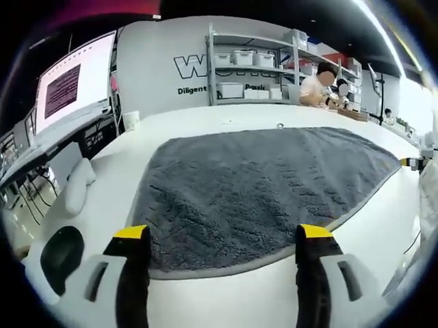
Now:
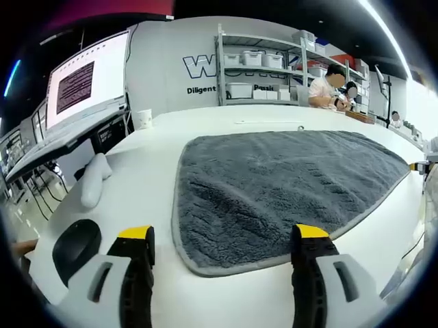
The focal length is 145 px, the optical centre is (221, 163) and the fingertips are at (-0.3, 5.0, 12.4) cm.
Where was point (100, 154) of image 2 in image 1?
[84, 158]
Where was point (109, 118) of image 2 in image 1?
[92, 122]
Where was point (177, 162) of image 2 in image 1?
[146, 165]
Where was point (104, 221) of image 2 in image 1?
[86, 228]
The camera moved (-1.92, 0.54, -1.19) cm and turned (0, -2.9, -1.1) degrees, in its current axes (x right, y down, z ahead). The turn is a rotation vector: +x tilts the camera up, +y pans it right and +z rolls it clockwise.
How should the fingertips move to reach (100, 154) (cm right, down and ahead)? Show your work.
Match in image 1: (84, 158)
Lens distortion: too large to triangulate
Estimated depth ≈ 21.6 cm
Right of the camera ≈ -24.5 cm
Down from the camera ≈ -1.9 cm
From the fingertips = (right, down, depth) - fingertips = (-24.5, -1.9, 21.6) - (-0.3, 5.0, 12.4) = (-24.2, -6.9, 9.2) cm
Would closing now pinch that exact spot? no
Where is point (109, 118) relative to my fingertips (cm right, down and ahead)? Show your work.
Match in image 1: (92, 122)
Lens distortion: too large to triangulate
Estimated depth ≈ 19.5 cm
Right of the camera ≈ -20.4 cm
Down from the camera ≈ -8.1 cm
From the fingertips = (right, down, depth) - fingertips = (-20.4, -8.1, 19.5) - (-0.3, 5.0, 12.4) = (-20.1, -13.1, 7.1) cm
Would closing now pinch that exact spot? no
